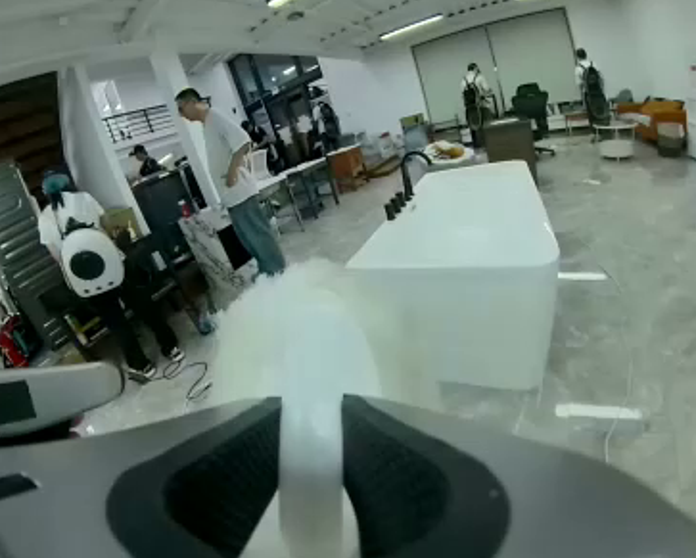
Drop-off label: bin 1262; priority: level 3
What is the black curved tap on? The edge of the white tub
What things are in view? People, a white tub, black taps, tables, chairs, a cable, ceiling lights
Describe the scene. This is a wide, tilted view of a large room with white walls and a shiny grey floor. A white tub-like fixture with dark taps stands near the middle, and several people are around the room, some wearing backpack-like gear. Tables, chairs and other furniture are spread about, with part of the gripper close to the camera.
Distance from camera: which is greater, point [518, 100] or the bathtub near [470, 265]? Point [518, 100] is further away.
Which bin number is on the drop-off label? The drop-off label says bin 1262.
